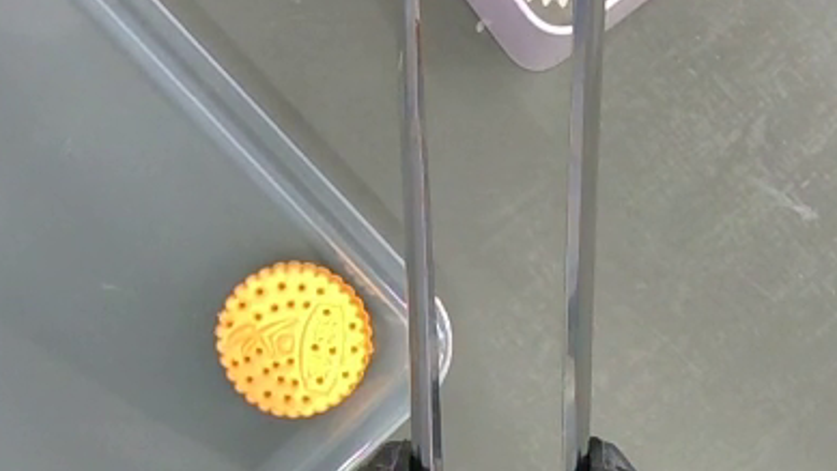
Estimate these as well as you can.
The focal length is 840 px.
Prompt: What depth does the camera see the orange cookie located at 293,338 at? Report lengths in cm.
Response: 26.2

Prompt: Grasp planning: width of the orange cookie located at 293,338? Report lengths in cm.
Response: 4.8

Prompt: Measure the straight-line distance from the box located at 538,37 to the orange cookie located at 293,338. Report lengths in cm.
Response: 11.5

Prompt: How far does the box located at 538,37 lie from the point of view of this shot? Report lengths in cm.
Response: 22.9

